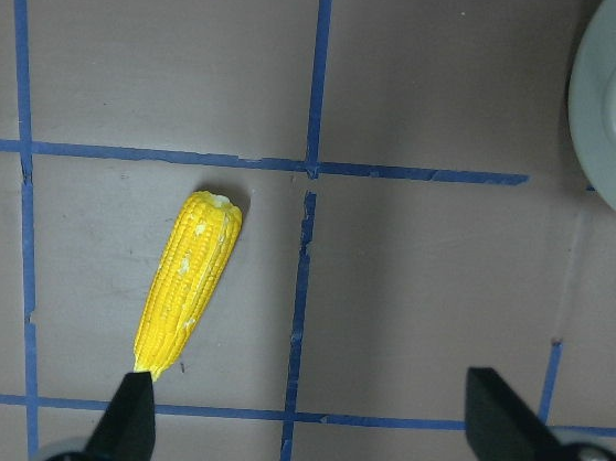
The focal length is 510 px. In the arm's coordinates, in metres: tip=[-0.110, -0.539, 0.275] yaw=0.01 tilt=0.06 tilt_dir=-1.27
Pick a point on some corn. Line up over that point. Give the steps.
Corn: pixel (208, 226)
Spot straight below the gripper: (276, 209)
Offset right in the picture ≈ -0.054 m
Offset up in the picture ≈ -0.002 m
Picture right, in the arm's axes = (cos(yaw), sin(yaw)) = (cos(0.01), sin(0.01)) = (1.000, 0.010)
Picture up, in the arm's axes = (-sin(yaw), cos(yaw)) = (-0.010, 1.000)
Move = offset right × picture right + offset up × picture up = -0.054 × (1.000, 0.010) + (-0.002) × (-0.010, 1.000) = (-0.054, -0.003) m
New position = tip + move = (-0.110, -0.539) + (-0.054, -0.003) = (-0.164, -0.542) m
Distance to move = √((-0.054)² + (-0.003)²) = 0.054 m
Lined up before moving (within 0.02 m)? 0.054 ≥ 0.02, so no
